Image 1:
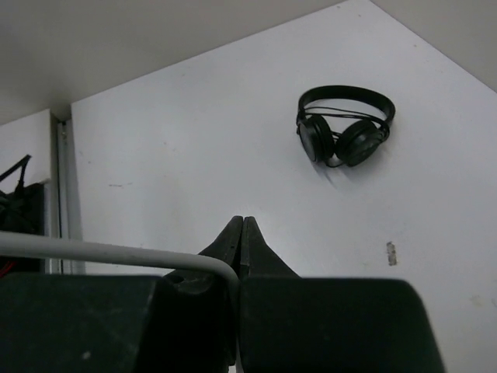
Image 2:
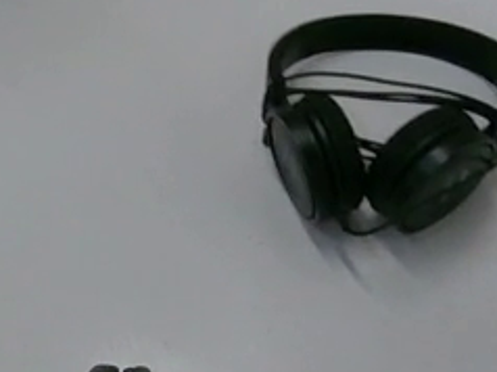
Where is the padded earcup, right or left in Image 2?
right
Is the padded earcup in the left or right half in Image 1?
right
